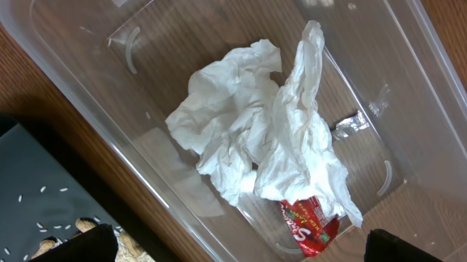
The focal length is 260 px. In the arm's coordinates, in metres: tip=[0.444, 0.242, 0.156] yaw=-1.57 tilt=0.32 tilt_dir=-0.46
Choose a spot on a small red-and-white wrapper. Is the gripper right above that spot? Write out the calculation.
Small red-and-white wrapper: pixel (310, 226)
Where the gripper would land: (219, 160)
Error right in the image ≈ 0.075 m
Error up in the image ≈ -0.055 m
Image right, in the arm's axes = (cos(yaw), sin(yaw)) = (cos(-1.57), sin(-1.57)) = (0.001, -1.000)
Image up, in the arm's axes = (-sin(yaw), cos(yaw)) = (1.000, 0.001)
Move = error right × image right + error up × image up = 0.075 × (0.001, -1.000) + (-0.055) × (1.000, 0.001) = (-0.055, -0.075) m
Goal = tip + move = (0.444, 0.242) + (-0.055, -0.075) = (0.389, 0.167) m
Distance to move = √((-0.055)² + (-0.075)²) = 0.093 m
Lined up (within 0.02 m)? 0.093 ≥ 0.02, so no
